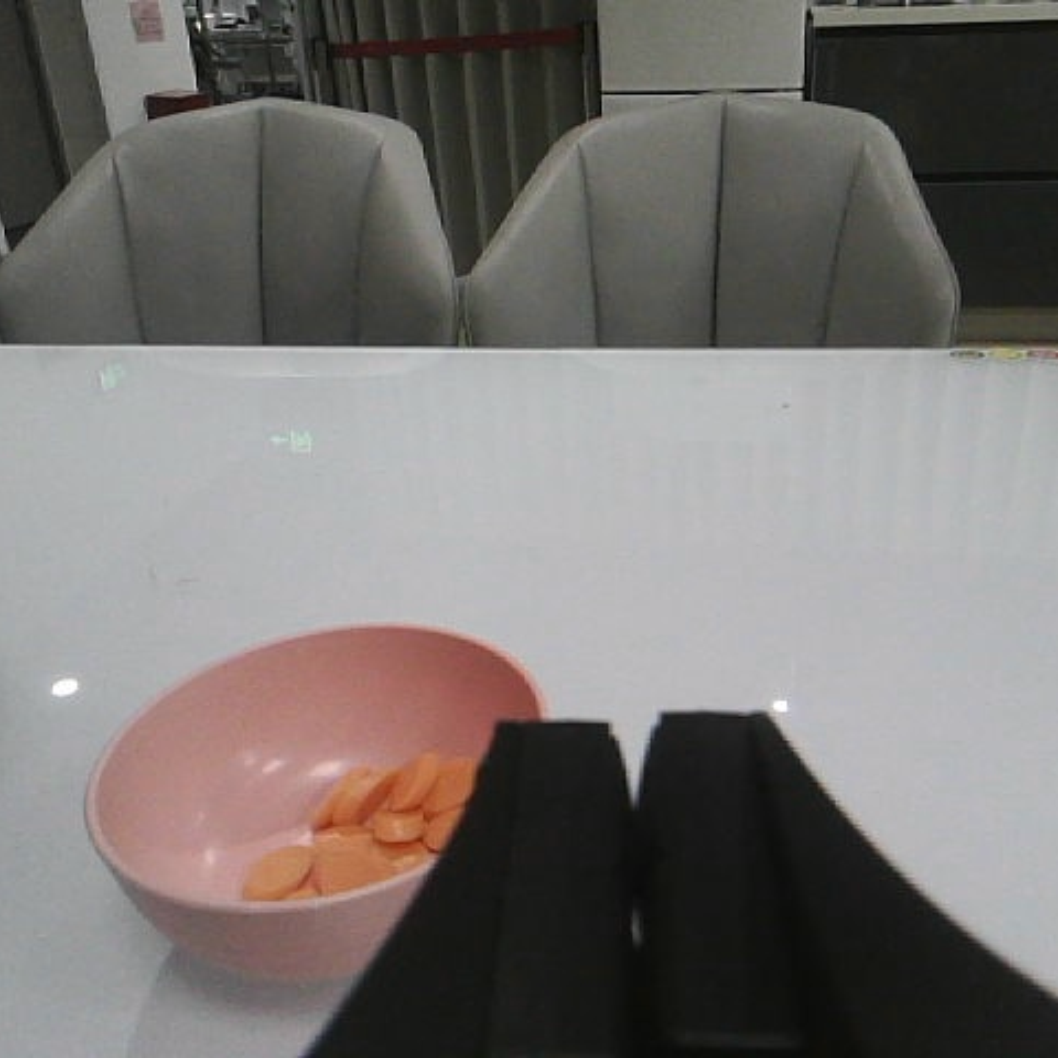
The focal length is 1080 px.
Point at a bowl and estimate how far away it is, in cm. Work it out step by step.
Location: (210, 781)
Endpoints: (176, 941), (398, 626)
Size in the image = √((398 - 176)² + (941 - 626)²) = 385 px
Real size ≈ 12.7 cm
Distance = focal length · real size / size in the image = 1080 · 12.7 / 385 = 35.6 cm
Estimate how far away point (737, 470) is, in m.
0.658
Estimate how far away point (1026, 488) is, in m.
0.622
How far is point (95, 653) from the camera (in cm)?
49.0
